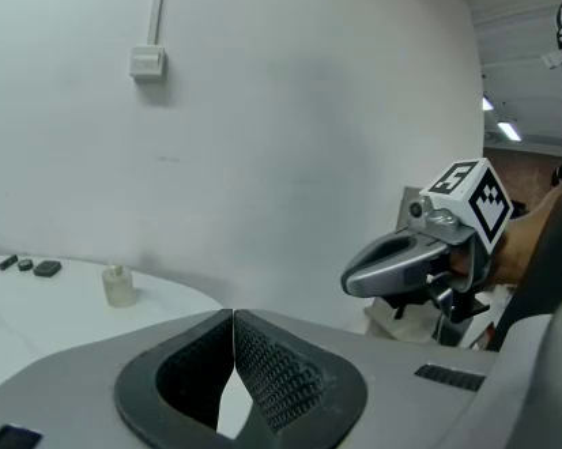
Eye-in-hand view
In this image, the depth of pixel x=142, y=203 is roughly 50 centimeters.
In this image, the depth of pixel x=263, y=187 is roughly 63 centimeters.
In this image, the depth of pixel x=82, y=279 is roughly 39 centimeters.
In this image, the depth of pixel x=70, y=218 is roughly 41 centimeters.
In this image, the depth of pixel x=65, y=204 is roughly 39 centimeters.
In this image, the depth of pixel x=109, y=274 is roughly 34 centimeters.
